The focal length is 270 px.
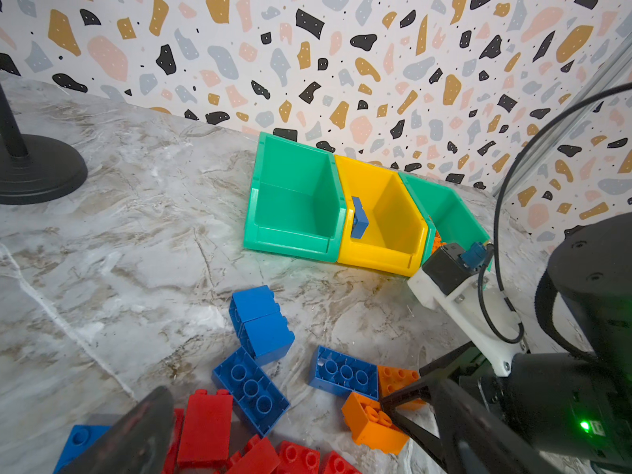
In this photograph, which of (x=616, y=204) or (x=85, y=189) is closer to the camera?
(x=85, y=189)

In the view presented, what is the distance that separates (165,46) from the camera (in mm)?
463

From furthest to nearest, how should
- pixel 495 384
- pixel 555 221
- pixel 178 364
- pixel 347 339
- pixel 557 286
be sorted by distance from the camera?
pixel 555 221
pixel 347 339
pixel 178 364
pixel 495 384
pixel 557 286

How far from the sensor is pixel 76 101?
42.3 cm

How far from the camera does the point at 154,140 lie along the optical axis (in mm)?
421

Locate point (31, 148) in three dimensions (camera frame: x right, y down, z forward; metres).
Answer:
(-0.335, -0.098, 0.298)

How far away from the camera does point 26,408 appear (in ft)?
0.55

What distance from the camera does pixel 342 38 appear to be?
51.4 cm

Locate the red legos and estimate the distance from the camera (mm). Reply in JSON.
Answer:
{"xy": [205, 427], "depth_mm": 173}

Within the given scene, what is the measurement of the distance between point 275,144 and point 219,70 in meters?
0.22

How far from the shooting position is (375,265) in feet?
1.15

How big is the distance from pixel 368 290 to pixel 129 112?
0.49 meters

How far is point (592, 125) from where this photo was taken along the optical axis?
27.10 inches

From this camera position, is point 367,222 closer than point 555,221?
Yes

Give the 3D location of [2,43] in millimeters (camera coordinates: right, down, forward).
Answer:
(-509, -295, 416)

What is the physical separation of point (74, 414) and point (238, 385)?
0.372 ft

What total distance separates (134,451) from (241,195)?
1.182ft

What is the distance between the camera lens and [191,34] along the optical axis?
46.0cm
